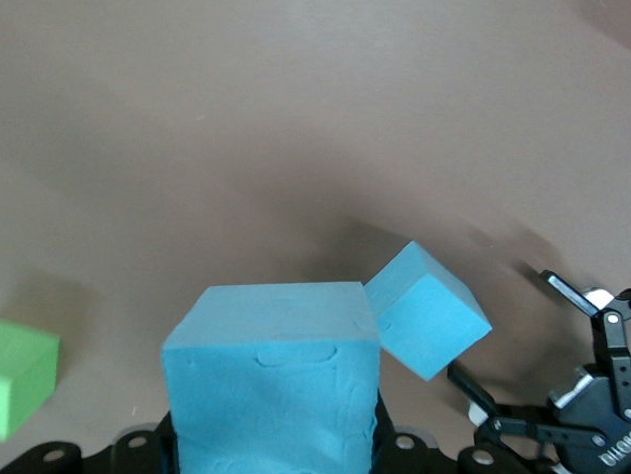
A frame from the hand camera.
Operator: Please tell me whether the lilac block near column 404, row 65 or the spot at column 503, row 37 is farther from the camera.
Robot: I can't see the lilac block here.
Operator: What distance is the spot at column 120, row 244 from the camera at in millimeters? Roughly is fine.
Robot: 331 millimetres or so.
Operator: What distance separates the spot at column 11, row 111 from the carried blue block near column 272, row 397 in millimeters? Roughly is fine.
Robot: It comes to 310 millimetres.
